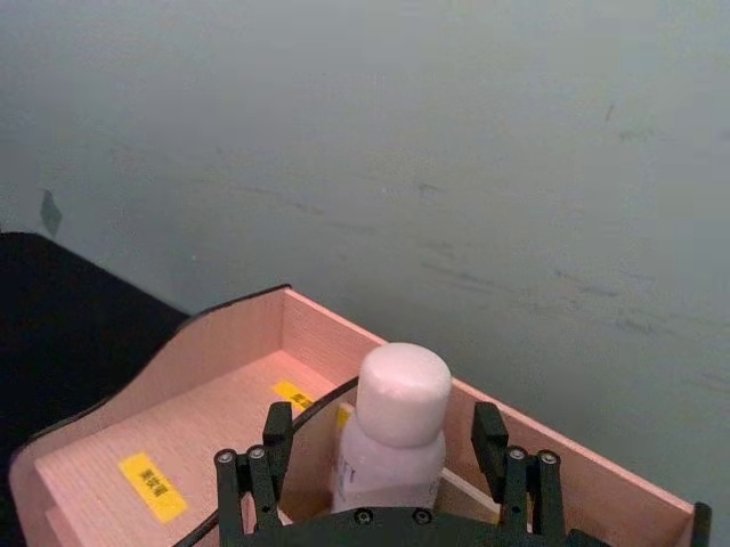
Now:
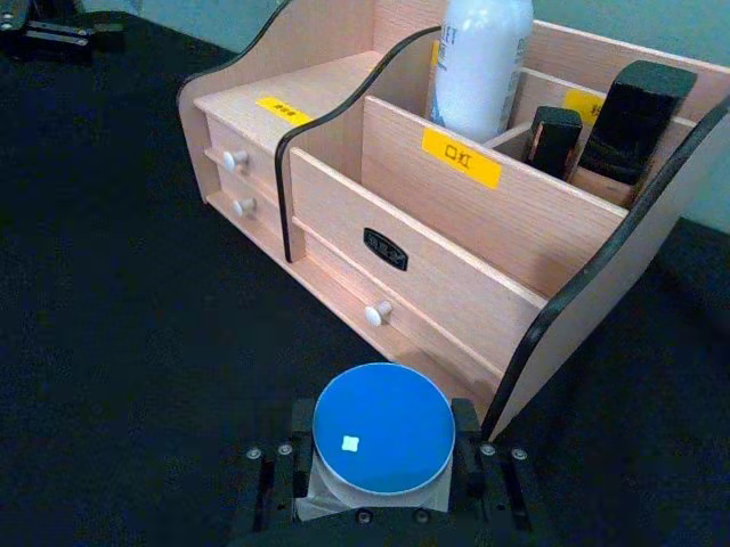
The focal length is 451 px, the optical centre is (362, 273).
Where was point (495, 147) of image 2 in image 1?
out of view
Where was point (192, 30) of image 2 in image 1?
[106, 263]
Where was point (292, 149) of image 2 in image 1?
out of view
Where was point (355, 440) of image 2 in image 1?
out of view
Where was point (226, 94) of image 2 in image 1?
[83, 447]
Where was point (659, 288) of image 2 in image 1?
out of view
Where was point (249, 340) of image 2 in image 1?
out of view
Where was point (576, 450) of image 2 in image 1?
out of view
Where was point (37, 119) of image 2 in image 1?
out of view
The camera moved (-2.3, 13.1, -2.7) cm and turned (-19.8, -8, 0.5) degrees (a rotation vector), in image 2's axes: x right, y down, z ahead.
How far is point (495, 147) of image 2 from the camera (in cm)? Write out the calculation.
Same point in image 1: out of view, so can't triangulate
Estimated depth ≈ 23.7 cm
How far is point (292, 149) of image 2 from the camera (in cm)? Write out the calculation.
Same point in image 1: out of view, so can't triangulate
Estimated depth ≈ 24.5 cm
